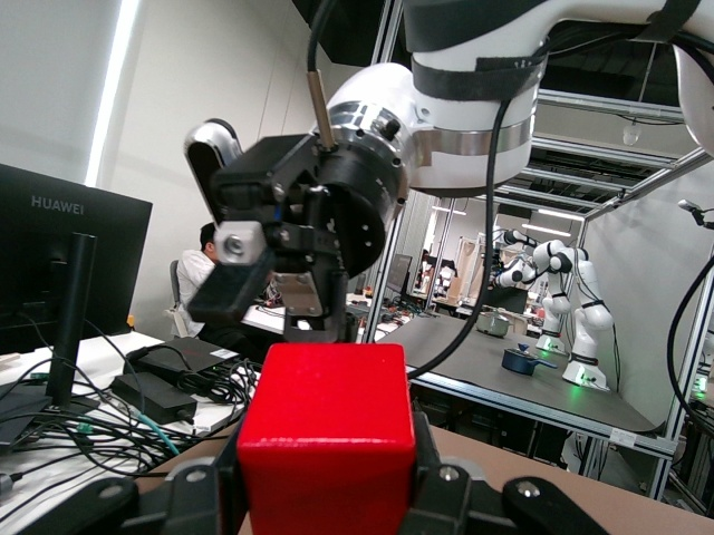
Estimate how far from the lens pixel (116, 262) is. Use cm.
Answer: The depth is 96.3 centimetres.
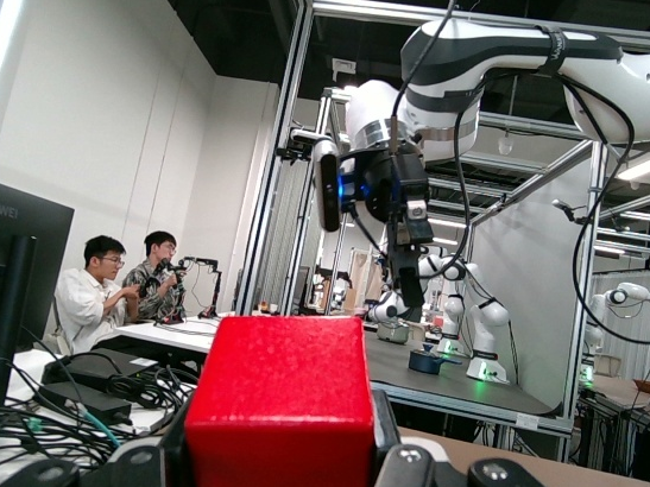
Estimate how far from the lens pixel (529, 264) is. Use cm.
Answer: The depth is 264.2 centimetres.
